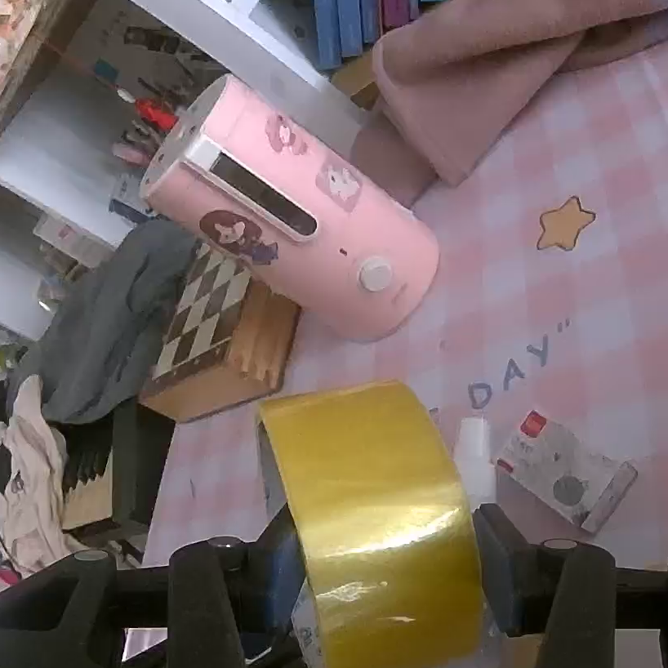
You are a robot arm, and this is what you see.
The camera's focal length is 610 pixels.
the small white printed box at <565, 474> width, estimated ... 1 inch
range the small white printed box at <565, 474> to the yellow tape roll at <377, 523> ... 5 inches
